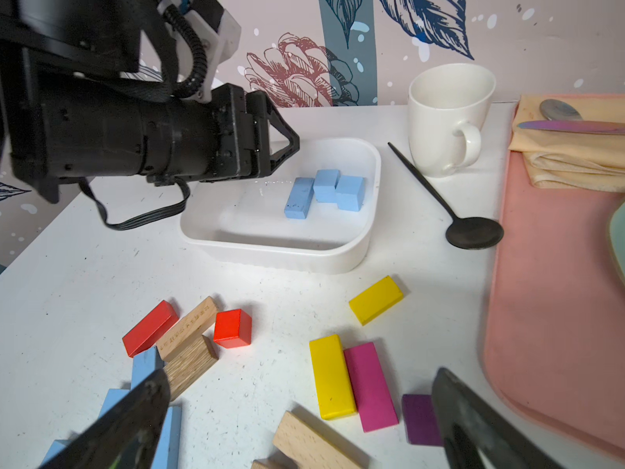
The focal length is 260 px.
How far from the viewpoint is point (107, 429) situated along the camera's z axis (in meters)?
0.07

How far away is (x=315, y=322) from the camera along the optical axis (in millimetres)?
283

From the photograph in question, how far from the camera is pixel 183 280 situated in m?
0.35

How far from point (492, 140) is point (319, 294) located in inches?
11.93

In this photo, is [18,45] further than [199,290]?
No

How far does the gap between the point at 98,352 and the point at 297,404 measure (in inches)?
10.56

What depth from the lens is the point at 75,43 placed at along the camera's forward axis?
0.398 ft

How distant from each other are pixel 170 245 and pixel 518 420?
437 millimetres

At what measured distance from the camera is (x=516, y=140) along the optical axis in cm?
32.3

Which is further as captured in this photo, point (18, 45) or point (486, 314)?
point (486, 314)

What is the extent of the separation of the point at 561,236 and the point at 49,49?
0.41 m

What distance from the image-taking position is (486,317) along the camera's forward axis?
0.823 ft

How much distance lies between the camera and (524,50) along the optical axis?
0.38 m

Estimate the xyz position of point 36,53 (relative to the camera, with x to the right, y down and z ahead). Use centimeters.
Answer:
(-12.9, -7.9, 11.6)

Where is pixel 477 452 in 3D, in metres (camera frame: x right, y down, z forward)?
(0.047, 0.058, 0.078)

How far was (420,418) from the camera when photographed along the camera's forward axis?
19.7 centimetres

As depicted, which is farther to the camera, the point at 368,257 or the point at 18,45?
the point at 368,257

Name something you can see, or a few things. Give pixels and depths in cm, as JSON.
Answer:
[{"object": "pink bar", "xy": [370, 385], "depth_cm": 22.7}, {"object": "yellow bar", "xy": [332, 376], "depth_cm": 22.6}]
